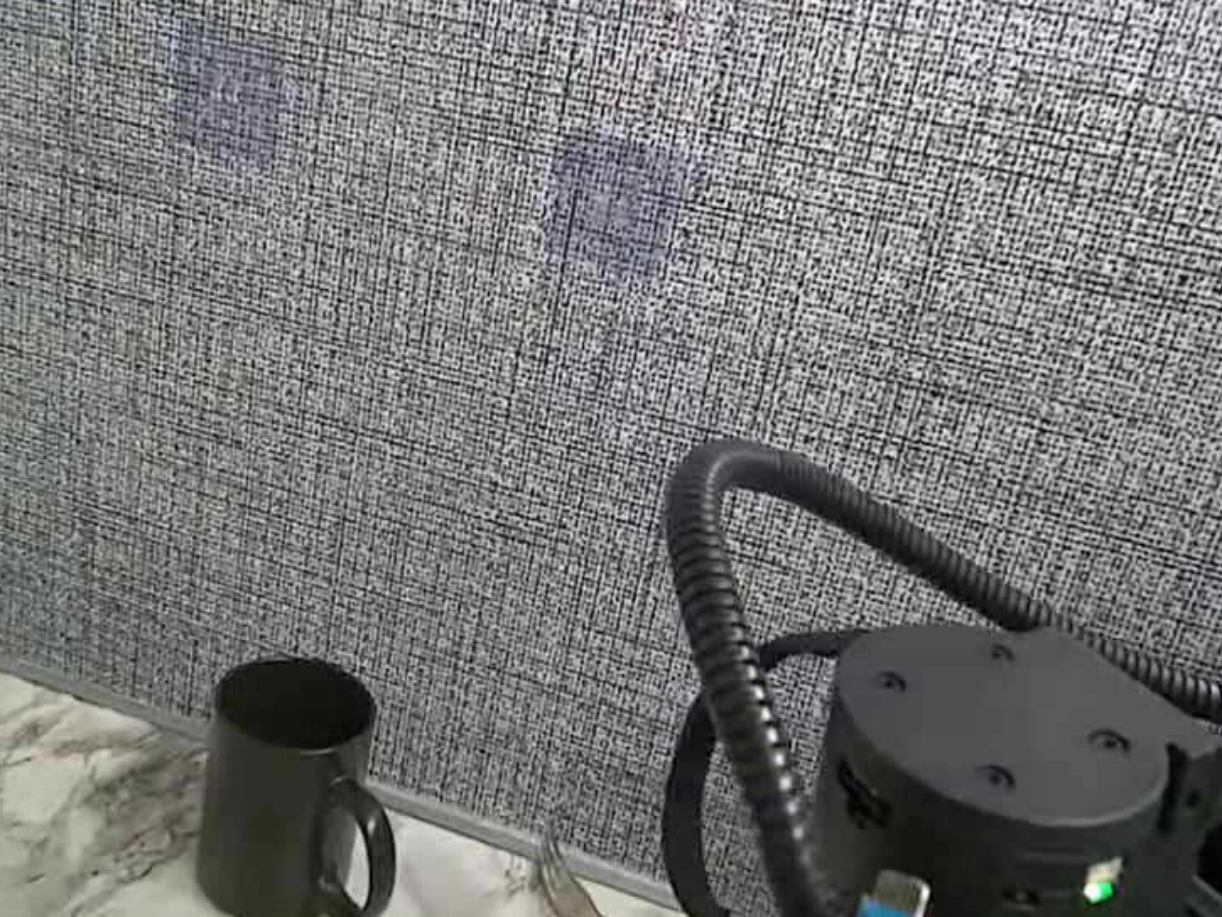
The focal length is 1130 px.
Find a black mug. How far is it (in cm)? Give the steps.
Position in the image: (294, 710)
Edges: (204, 790), (371, 793)
Size in pixels = √((371 - 204)² + (793 - 790)²) = 167 px
Physical size ≈ 8.0 cm
Depth = focal length × physical size / size in pixels = 1130 × 8.0 / 167 = 54.1 cm
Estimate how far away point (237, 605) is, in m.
0.73
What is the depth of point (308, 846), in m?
0.54
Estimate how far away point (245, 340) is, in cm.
68.8
